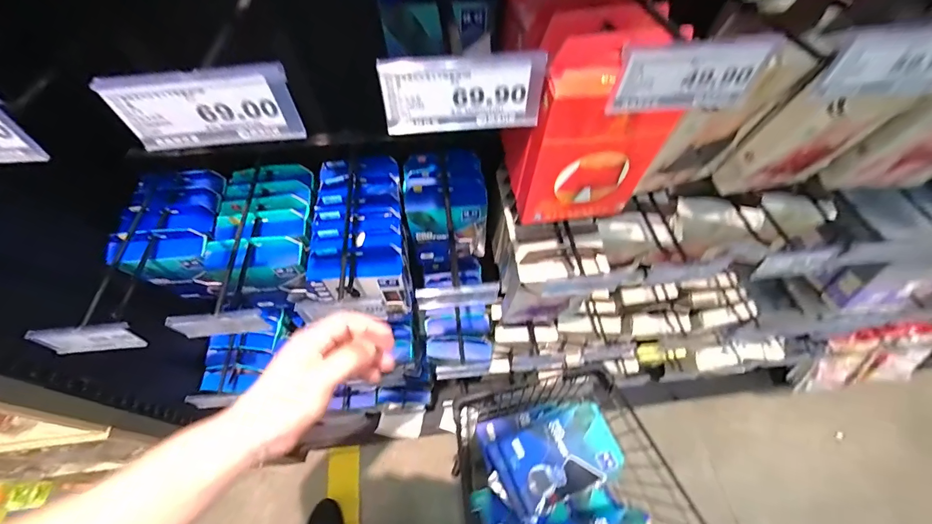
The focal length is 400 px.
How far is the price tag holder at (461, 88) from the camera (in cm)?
25.5
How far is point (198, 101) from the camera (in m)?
0.239
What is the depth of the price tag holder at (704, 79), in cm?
26.7
